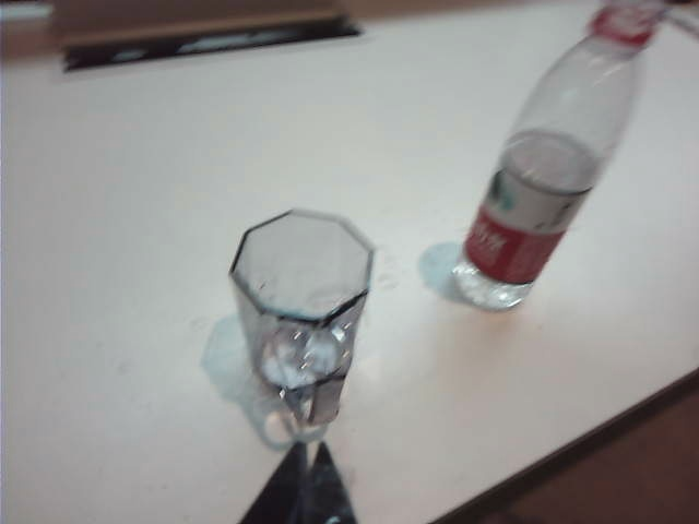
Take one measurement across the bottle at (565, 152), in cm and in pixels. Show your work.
Actual span ~ 5.8 cm
Opposite edges: (514, 126), (601, 170)
Span in the image = sqrt((601 - 514)**2 + (170 - 126)**2) = 97 px
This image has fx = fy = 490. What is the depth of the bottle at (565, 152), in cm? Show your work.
Depth = focal length * actual span / span in the image = 490 * 5.8 / 97 = 29.3 cm
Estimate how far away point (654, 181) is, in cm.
54.6
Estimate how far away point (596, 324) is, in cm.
40.7
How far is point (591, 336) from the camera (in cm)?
39.8
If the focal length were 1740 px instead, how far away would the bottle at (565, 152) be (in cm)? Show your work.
Depth = focal length * actual span / span in the image = 1740 * 5.8 / 97 = 104.0 cm
